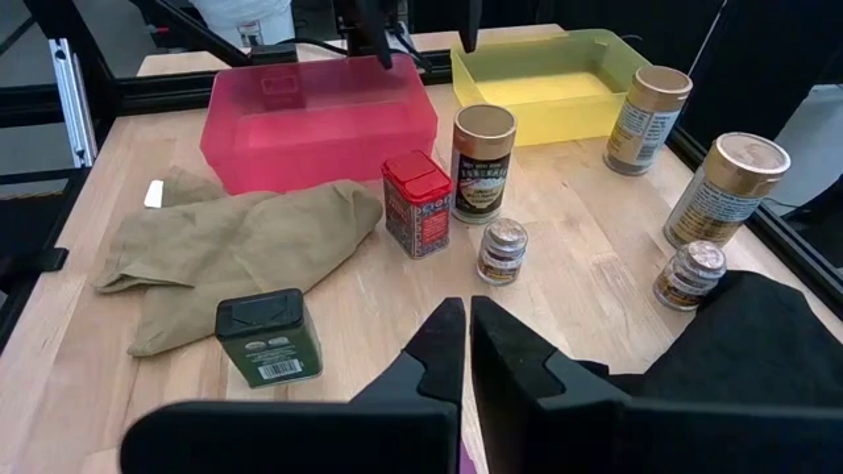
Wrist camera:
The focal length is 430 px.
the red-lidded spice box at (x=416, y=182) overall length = 10.0 centimeters
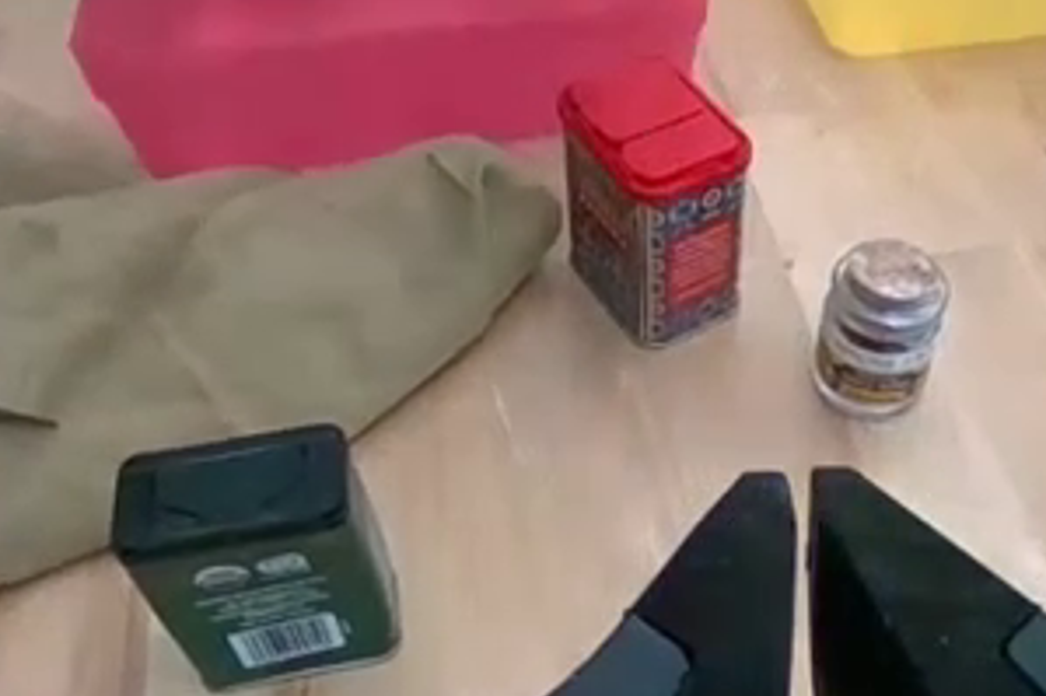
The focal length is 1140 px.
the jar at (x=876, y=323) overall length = 6.2 centimeters
